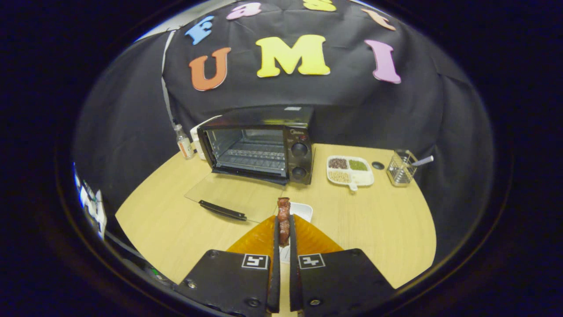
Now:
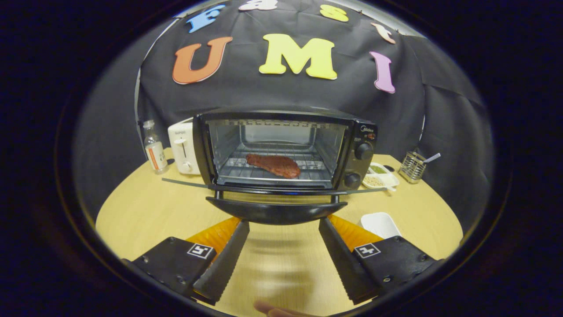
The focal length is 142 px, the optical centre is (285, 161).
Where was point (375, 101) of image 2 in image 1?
[378, 93]
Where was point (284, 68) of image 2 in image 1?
[278, 70]
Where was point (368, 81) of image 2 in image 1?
[366, 72]
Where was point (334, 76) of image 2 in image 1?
[327, 71]
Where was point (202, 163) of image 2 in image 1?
[206, 154]
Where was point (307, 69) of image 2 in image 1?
[299, 68]
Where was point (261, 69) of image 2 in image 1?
[259, 74]
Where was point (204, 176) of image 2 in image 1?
[208, 162]
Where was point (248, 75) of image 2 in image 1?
[250, 80]
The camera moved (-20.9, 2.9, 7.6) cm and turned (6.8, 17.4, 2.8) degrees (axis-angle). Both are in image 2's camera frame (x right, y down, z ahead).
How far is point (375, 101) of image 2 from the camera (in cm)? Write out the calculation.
Match in image 1: (378, 93)
Lens distortion: too large to triangulate
Estimated depth ≈ 53.9 cm
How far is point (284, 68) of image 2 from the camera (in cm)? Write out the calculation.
Match in image 1: (278, 70)
Lens distortion: too large to triangulate
Estimated depth ≈ 46.7 cm
